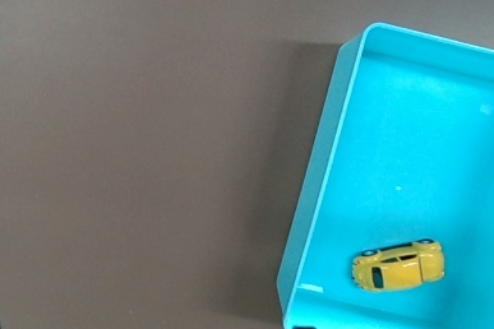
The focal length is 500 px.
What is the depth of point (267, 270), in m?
0.60
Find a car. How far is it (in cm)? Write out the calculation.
Location: (400, 267)
Edge pixels: (352, 276), (444, 258)
Apparent size = √((444 - 352)² + (276 - 258)²) = 94 px
Actual size ≈ 10.6 cm
Depth = focal length · actual size / apparent size = 500 · 10.6 / 94 = 56.4 cm
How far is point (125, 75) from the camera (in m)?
0.57
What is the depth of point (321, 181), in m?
0.47
